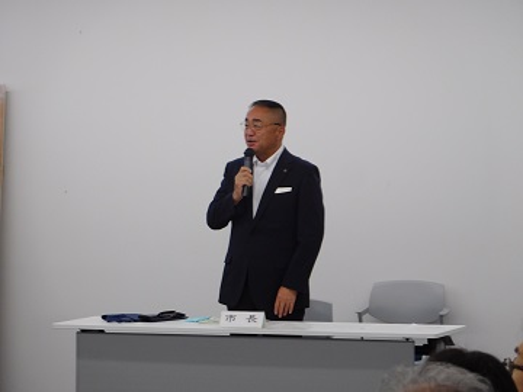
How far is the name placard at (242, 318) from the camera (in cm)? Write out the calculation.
Edge pixels: (219, 318), (265, 320)
True span ≈ 20.7 cm
Apparent span = sqrt((265 - 219)^2 + (320 - 318)^2) = 46 px
Focal length ≈ 3380 px
Depth = focal length * true span / apparent span = 3380 * 20.7 / 46 = 1521.0 cm
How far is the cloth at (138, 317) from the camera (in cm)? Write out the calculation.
Edge pixels: (103, 319), (186, 315)
True span ≈ 39.0 cm
Apparent span = sqrt((186 - 103)^2 + (319 - 315)^2) = 83 px
Depth = focal length * true span / apparent span = 3380 * 39.0 / 83 = 1588.2 cm
